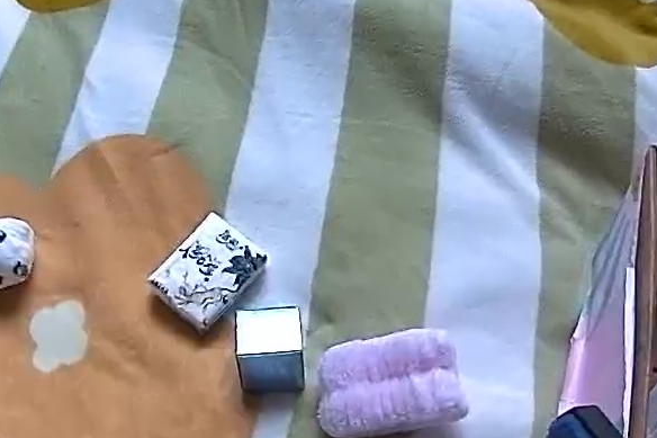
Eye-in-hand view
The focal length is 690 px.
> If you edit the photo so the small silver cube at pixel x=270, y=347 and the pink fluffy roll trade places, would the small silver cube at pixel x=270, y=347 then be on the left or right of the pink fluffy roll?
right
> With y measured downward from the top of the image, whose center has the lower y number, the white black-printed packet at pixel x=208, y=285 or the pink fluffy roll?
the white black-printed packet
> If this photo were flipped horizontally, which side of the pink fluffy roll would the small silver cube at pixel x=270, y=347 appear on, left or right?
right
